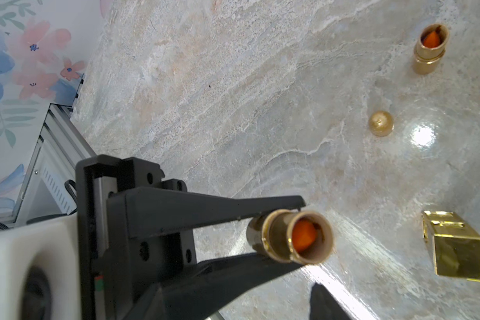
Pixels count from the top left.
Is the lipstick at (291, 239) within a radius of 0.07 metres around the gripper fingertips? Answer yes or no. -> yes
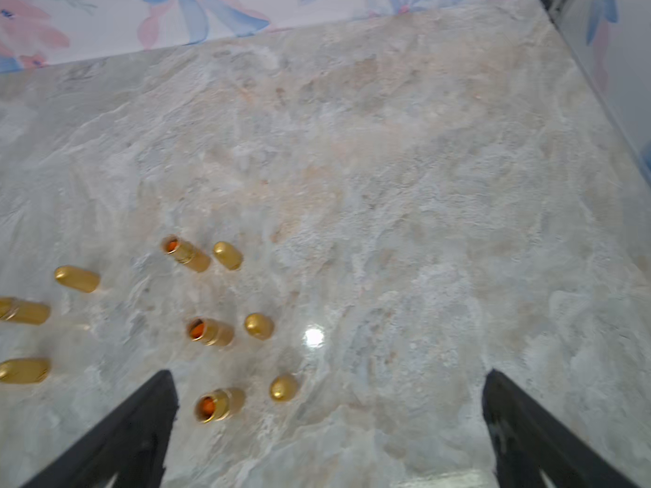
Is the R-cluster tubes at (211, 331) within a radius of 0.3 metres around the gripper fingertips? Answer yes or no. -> yes
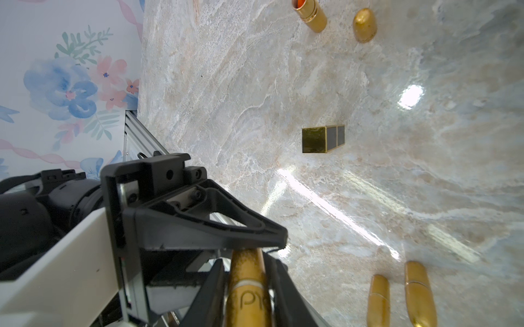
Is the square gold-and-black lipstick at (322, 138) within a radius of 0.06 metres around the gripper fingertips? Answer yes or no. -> no
